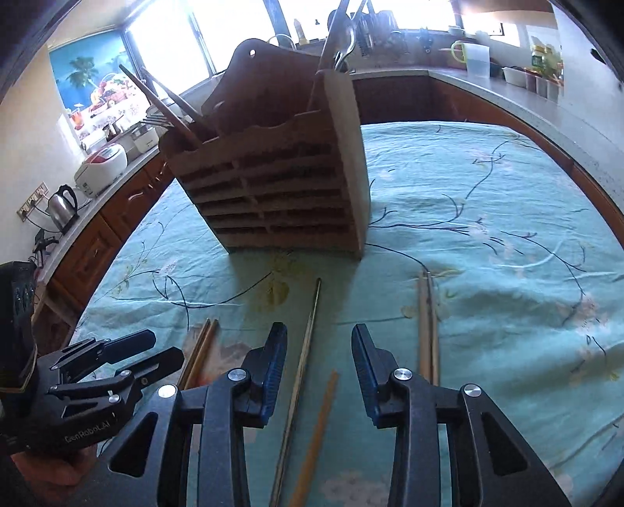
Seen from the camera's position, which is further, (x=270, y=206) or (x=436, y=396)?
(x=270, y=206)

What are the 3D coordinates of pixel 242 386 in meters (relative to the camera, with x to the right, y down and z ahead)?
(-0.026, 0.042, 0.074)

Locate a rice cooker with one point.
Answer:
(101, 168)

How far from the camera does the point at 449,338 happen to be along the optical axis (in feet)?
0.423

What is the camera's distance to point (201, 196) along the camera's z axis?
185mm

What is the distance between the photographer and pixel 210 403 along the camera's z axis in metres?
0.062

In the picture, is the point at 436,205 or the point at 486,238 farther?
the point at 436,205

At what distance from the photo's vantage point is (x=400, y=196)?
0.226 metres

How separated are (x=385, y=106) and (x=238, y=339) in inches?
47.10

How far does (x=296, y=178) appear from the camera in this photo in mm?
148

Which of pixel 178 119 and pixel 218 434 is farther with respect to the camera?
pixel 178 119

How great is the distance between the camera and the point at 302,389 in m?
0.135

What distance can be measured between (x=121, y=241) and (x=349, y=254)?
3.751 feet

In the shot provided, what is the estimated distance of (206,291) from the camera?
0.212m

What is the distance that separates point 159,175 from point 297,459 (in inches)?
55.61

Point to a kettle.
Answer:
(62, 203)

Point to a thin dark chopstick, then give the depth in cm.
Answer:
(306,343), 15.3 cm

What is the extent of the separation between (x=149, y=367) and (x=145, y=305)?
0.134m

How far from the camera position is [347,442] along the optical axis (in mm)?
107

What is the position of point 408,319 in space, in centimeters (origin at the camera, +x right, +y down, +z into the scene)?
(5.9, 3.4, 14.7)
